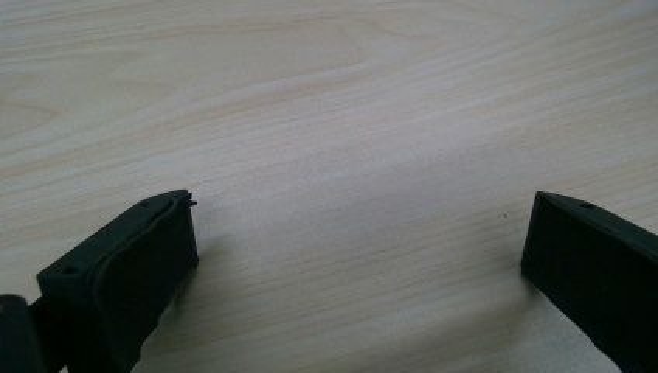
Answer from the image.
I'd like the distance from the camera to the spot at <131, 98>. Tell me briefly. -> Approximately 12.5 centimetres.
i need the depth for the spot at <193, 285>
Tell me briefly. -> Maybe 9.6 centimetres.
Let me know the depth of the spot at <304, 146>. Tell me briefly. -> Close to 11.5 centimetres.
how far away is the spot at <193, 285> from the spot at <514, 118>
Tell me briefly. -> Looks like 12.0 centimetres.
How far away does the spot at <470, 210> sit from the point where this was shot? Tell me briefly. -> About 10.5 centimetres from the camera.
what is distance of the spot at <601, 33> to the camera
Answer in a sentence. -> The spot at <601, 33> sits about 13.9 centimetres away.
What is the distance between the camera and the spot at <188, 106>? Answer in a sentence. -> I'd estimate 12.3 centimetres.
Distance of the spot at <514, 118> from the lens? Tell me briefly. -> 12.0 centimetres, roughly.
